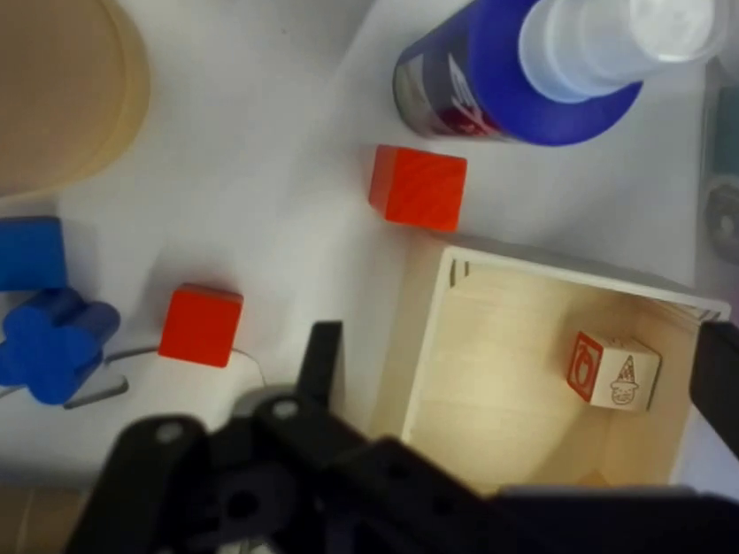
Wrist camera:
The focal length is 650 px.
From where the picture was taken, the surface at <11, 334> is about 10.4 in away.
From where the picture was taken, the letter block at <624, 374> is about 12.4 in away.
From where the picture was taken, the surface at <340, 160> is about 12.1 in away.
From where the picture was taken, the surface at <530, 338> is about 13.3 in away.
From where the picture was taken, the surface at <720, 297> is about 12.9 in away.
